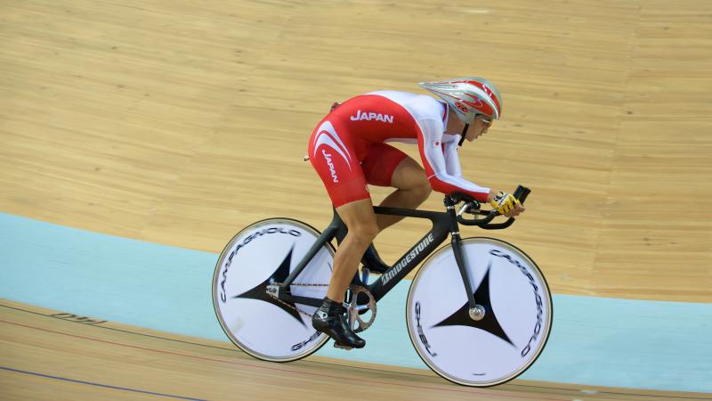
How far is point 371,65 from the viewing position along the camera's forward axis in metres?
11.9

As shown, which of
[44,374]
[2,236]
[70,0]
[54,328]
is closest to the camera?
[44,374]

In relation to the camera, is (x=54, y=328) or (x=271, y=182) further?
(x=271, y=182)

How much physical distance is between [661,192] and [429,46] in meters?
2.91

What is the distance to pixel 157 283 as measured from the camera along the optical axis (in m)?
8.69

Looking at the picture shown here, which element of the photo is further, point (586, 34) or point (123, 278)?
point (586, 34)

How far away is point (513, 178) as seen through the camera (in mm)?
9969

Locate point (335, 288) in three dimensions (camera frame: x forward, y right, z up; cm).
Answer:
(660, -7, -30)

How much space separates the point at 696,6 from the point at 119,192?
4353 millimetres

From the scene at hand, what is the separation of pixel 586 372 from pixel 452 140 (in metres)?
1.28

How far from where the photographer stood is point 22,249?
925 cm

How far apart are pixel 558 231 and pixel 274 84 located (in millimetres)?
3126

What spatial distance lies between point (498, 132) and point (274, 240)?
12.5ft

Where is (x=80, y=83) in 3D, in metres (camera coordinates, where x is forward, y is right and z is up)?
(12.18, -1.76, 0.75)

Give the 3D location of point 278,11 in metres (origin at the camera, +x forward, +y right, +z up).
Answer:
(13.21, -0.54, 1.31)

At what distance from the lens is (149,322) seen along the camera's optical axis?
8.09 m

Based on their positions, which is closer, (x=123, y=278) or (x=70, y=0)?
(x=123, y=278)

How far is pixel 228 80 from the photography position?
39.2 ft

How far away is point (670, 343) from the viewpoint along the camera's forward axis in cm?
755

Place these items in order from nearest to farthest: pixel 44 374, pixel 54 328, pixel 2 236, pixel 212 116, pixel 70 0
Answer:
1. pixel 44 374
2. pixel 54 328
3. pixel 2 236
4. pixel 212 116
5. pixel 70 0

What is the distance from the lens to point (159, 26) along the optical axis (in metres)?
13.2

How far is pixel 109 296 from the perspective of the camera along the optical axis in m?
8.51

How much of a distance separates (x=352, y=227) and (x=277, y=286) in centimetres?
62
